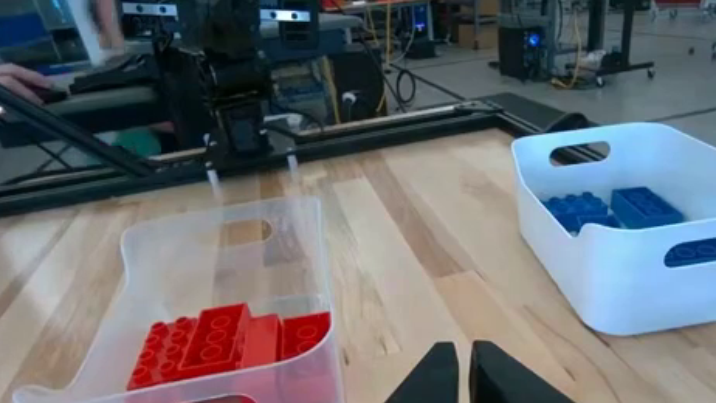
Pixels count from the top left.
**Along the approach vector, what's the offset from the TCP to the white bin at pixel [631, 296]? Report lengths in mm.**
188 mm

**Say whether the blue block at pixel [642, 208] is less than 700 mm from the pincer tips.**
yes

**Where does the white bin at pixel [631, 296] sit, left or right, with respect to the gripper?**
right

